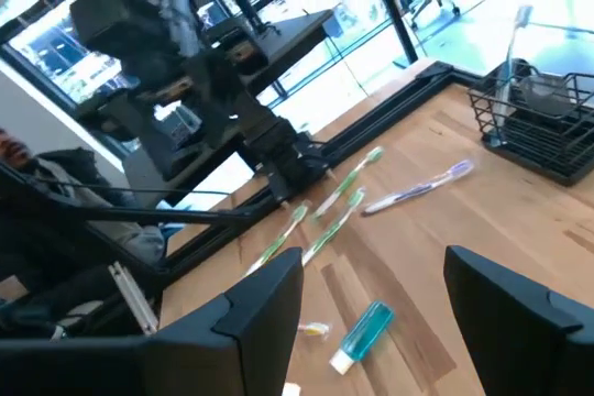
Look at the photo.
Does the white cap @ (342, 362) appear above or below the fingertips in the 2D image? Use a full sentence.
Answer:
In the 2D image, the white cap @ (342, 362) is below the fingertips.
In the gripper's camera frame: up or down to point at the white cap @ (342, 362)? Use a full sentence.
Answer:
As shown by the wrist cam, the gripper reaches the white cap @ (342, 362) in aim by moving down.
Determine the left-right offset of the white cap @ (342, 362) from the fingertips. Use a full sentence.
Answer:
To be in line with the white cap @ (342, 362), the fingertips should slide 1.4 centimetres left.
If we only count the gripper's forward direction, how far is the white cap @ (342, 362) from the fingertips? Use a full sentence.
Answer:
Moving straight along its axis, the tool tip reaches the level of the white cap @ (342, 362) after 21.2 centimetres.
